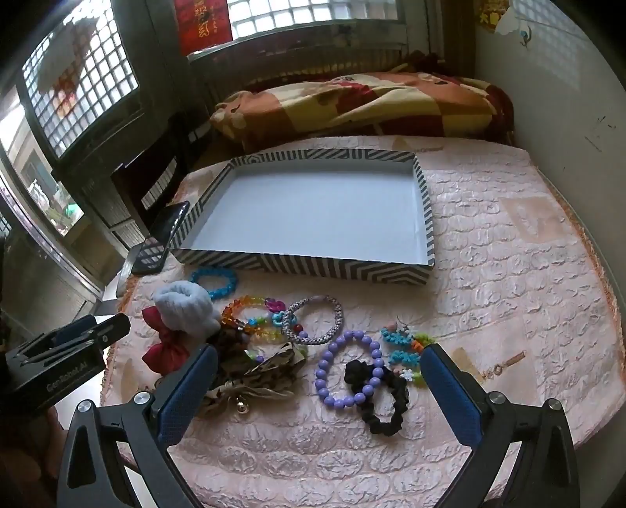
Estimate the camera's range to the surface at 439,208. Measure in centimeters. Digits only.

29.5

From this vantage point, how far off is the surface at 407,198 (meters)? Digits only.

0.309

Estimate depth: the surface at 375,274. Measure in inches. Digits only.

9.1

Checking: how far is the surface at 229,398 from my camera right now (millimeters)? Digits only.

194

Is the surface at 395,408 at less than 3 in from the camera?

No

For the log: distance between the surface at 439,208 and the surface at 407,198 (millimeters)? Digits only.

48

